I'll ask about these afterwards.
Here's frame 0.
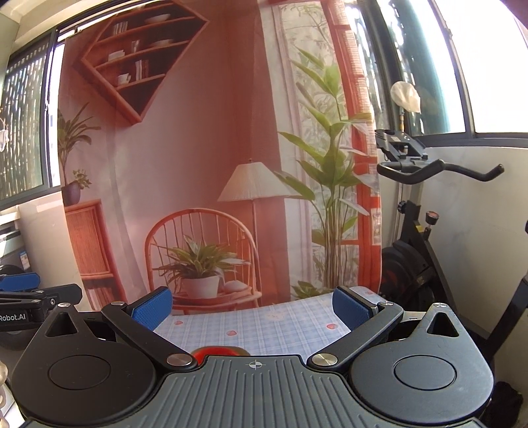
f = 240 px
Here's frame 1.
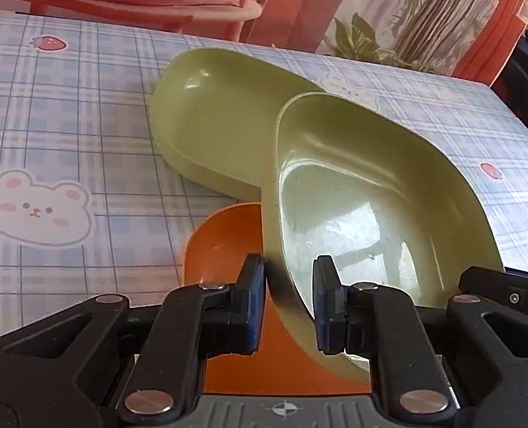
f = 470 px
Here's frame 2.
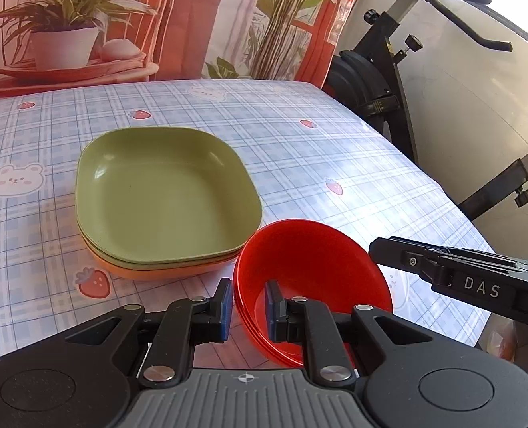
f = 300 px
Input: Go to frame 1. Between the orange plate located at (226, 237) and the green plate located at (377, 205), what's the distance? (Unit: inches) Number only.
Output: 3.3
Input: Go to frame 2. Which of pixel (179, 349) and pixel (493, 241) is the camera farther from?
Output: pixel (493, 241)
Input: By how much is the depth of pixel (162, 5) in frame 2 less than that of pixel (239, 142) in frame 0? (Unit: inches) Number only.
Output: 12.2
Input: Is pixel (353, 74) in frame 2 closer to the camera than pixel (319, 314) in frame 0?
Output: nope
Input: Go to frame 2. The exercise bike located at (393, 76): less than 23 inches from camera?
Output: nope
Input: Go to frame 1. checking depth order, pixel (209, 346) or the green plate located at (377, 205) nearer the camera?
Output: pixel (209, 346)
